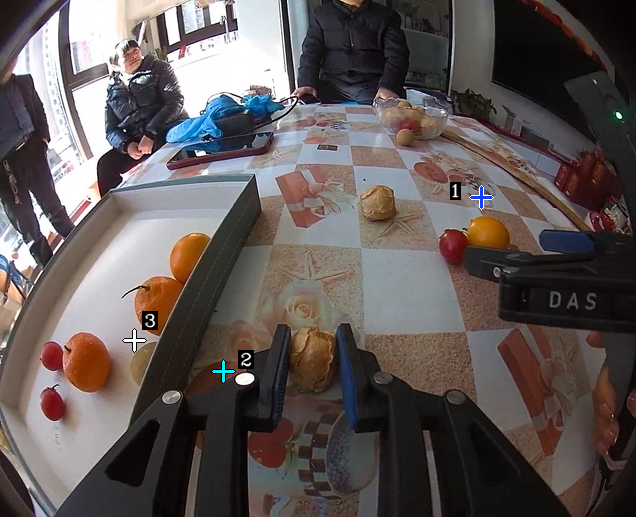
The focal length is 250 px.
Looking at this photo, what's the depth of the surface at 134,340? The image puts the surface at 134,340 at a depth of 126 millimetres.
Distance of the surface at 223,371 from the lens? Measured from the camera, the surface at 223,371 is 117 millimetres away.
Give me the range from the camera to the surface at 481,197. The surface at 481,197 sits 211 millimetres from the camera.
